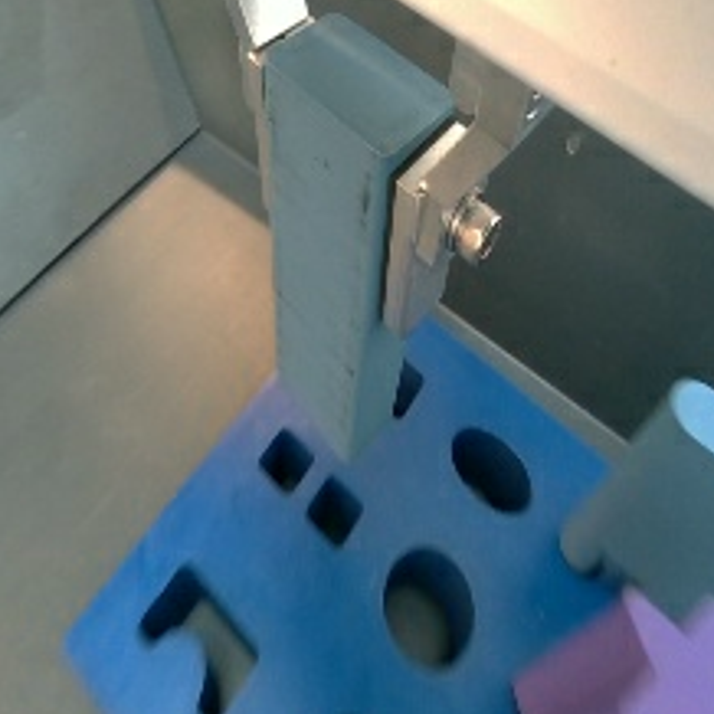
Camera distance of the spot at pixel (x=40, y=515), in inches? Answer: 11.6
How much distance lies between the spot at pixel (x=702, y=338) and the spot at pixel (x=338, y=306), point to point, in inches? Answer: 10.4
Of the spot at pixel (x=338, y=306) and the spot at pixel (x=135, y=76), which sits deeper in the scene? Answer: spot at pixel (x=135, y=76)
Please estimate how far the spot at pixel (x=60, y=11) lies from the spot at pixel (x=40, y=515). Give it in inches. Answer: 11.5
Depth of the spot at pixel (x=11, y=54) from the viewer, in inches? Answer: 14.1
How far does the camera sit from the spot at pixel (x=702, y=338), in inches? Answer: 12.0
